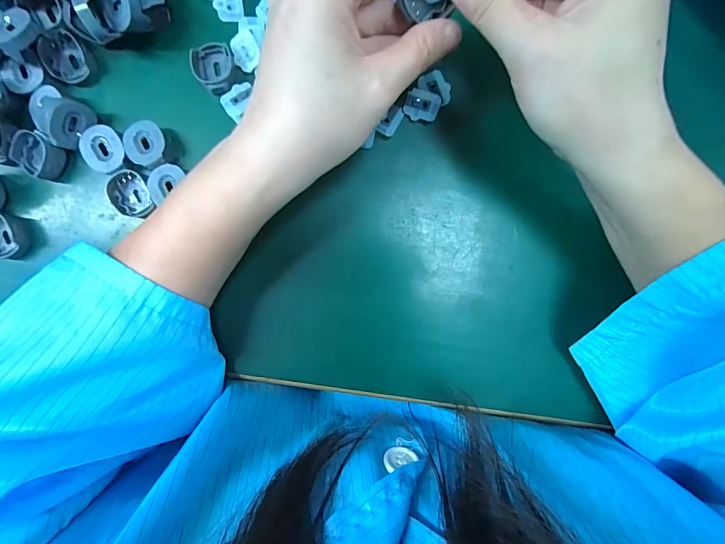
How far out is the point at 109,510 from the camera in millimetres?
173

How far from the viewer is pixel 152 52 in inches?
9.61

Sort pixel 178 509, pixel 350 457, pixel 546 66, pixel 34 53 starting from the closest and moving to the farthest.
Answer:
pixel 546 66 < pixel 178 509 < pixel 350 457 < pixel 34 53

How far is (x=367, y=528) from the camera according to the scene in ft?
0.55

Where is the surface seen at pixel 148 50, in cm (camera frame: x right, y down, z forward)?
(-13.9, -14.3, 24.3)

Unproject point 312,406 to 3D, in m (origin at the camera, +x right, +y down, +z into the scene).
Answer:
(-0.035, 0.095, 0.266)

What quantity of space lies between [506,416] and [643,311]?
4.19 inches

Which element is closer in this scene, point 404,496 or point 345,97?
point 345,97

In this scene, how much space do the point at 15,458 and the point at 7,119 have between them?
208 mm

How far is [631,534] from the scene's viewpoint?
0.16 metres

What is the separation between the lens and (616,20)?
140mm

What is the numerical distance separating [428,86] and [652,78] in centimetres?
12.4

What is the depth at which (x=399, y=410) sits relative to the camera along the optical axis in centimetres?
26.6

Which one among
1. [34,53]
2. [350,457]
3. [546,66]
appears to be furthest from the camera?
[34,53]

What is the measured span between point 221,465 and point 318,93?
19.0 centimetres

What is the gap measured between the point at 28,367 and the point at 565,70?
255mm

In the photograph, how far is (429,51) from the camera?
0.17 m

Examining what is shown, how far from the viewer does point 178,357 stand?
20.2 centimetres

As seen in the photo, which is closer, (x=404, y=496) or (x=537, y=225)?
(x=404, y=496)

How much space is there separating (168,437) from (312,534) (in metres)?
0.09

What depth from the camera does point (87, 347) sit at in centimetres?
17.0

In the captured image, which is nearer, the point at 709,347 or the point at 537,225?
the point at 709,347

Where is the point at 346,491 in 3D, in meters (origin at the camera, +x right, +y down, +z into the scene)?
(-0.008, 0.109, 0.186)
